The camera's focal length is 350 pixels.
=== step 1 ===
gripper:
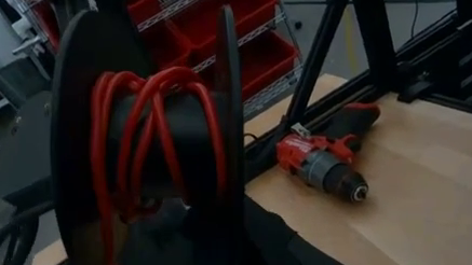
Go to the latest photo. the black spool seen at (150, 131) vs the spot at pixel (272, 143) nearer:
The black spool seen at (150, 131).
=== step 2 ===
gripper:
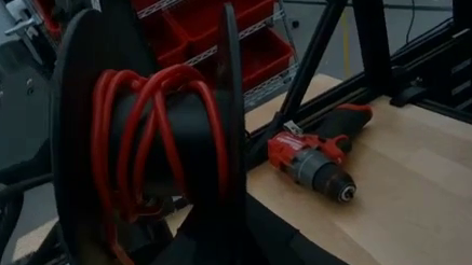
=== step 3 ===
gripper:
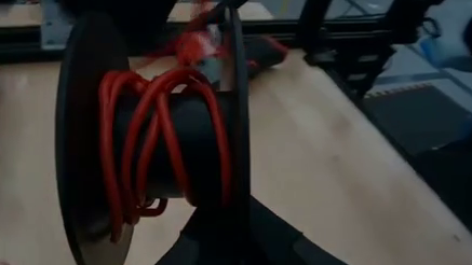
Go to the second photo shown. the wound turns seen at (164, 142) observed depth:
98mm.
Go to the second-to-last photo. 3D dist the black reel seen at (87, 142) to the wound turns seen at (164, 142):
24mm.
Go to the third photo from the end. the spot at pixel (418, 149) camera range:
509mm.
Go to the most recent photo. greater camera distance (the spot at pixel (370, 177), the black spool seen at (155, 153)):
The spot at pixel (370, 177).
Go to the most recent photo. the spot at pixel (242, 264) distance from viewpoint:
82mm.
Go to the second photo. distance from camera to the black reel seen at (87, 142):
99mm.
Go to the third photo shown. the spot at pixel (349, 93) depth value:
586mm.
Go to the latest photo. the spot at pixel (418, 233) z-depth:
404mm.
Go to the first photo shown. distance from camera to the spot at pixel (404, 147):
524mm.
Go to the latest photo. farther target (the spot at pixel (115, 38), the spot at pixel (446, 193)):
The spot at pixel (446, 193).
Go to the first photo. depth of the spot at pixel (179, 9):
1863mm.
